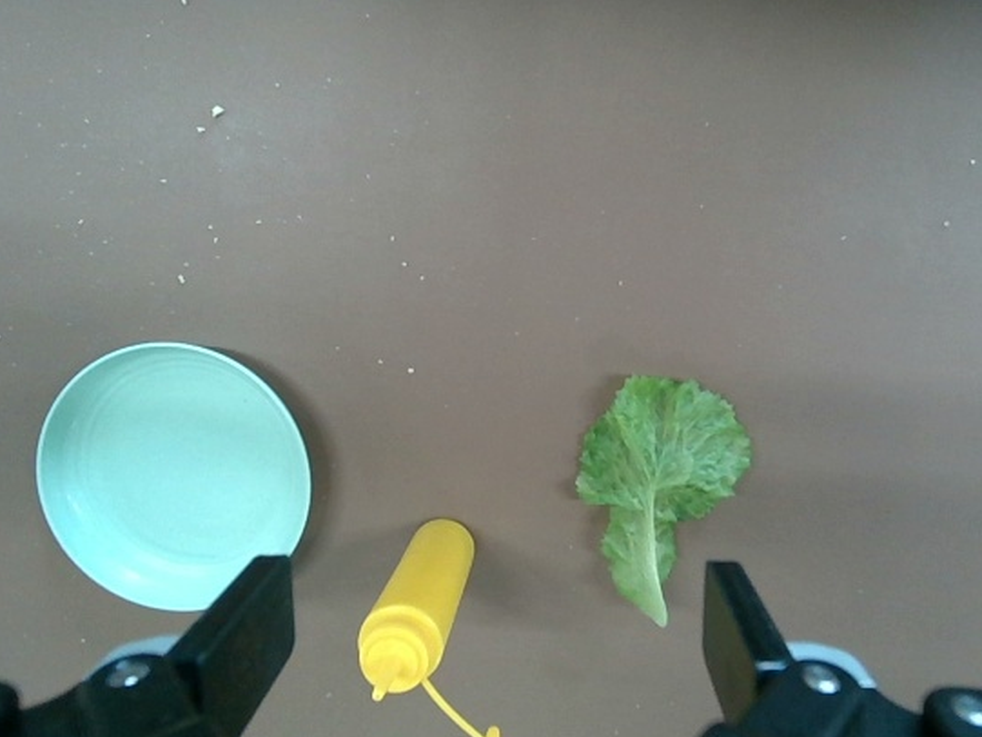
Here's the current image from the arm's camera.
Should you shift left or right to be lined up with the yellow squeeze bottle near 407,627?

left

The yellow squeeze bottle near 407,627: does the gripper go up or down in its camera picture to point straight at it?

down

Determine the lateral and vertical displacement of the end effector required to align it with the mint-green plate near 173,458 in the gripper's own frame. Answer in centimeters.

left 26.7 centimeters; down 8.3 centimeters

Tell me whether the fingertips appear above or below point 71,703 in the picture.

above

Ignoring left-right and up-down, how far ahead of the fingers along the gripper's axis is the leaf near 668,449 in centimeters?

32.3 centimeters

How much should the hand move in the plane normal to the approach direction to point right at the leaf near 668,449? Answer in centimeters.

right 9.7 centimeters; down 6.8 centimeters

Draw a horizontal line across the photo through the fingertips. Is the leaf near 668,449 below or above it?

above

